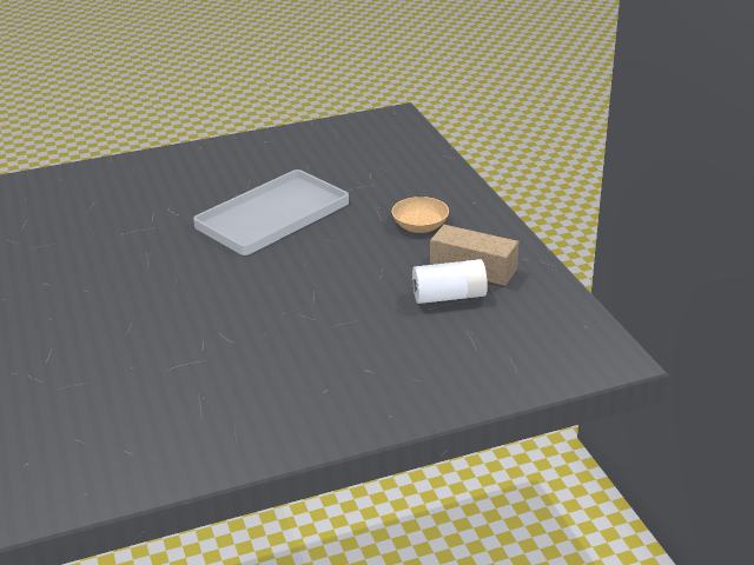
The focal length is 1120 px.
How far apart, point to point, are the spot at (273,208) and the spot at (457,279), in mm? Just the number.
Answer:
248
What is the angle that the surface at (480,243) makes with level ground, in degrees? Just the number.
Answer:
0
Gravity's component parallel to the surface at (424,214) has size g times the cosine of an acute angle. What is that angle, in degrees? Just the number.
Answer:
88
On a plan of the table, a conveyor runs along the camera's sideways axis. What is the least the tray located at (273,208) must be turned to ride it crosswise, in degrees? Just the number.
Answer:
46
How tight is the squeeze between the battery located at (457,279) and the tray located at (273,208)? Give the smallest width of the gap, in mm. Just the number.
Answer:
157
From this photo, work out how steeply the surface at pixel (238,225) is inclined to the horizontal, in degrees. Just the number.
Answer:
0
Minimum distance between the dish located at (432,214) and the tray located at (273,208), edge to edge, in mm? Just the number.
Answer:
56
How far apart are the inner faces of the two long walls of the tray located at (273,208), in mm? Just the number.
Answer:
77
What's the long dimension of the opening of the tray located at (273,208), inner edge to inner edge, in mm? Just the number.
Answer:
136
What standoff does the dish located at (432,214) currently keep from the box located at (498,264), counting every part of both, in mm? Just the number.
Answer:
30
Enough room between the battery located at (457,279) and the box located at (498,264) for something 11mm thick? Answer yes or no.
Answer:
no
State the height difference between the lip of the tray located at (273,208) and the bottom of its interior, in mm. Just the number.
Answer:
8
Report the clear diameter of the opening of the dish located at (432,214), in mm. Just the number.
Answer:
54
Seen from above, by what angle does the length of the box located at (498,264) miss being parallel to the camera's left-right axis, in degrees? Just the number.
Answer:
26
